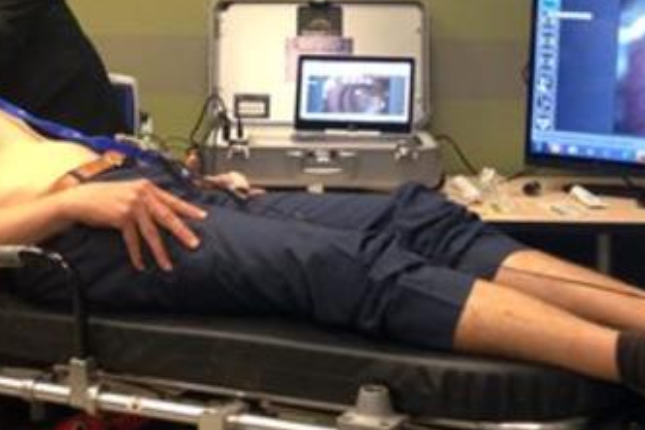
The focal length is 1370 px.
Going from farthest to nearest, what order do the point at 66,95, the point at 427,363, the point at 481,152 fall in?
the point at 481,152 → the point at 66,95 → the point at 427,363

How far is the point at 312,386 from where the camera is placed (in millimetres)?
1738

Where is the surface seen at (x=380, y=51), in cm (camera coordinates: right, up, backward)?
(14, 40, -335)

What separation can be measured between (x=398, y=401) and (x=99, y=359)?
424 millimetres

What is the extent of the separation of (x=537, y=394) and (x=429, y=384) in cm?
13

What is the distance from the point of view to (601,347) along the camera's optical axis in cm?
166

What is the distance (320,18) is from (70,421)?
156 centimetres

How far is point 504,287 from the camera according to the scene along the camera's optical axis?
1836 mm

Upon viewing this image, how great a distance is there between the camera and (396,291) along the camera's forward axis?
180 centimetres

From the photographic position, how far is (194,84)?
3439 millimetres

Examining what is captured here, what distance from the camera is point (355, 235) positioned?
1.91 metres

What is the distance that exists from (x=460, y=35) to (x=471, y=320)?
1755mm

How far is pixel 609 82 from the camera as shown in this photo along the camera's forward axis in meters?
3.05

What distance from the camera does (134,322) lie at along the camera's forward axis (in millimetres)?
1845

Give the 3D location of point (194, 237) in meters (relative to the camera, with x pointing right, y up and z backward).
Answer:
(-0.18, -0.03, -1.91)

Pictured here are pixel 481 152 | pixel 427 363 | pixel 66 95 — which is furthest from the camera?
pixel 481 152

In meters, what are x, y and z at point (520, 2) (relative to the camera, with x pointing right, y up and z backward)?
(0.49, 0.53, -3.38)

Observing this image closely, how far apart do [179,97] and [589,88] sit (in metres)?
1.03

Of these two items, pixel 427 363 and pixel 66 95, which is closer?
pixel 427 363

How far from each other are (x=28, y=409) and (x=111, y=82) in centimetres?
82

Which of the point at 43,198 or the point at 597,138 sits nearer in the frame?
the point at 43,198

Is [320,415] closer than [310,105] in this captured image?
Yes

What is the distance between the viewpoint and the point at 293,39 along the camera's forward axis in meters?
3.35
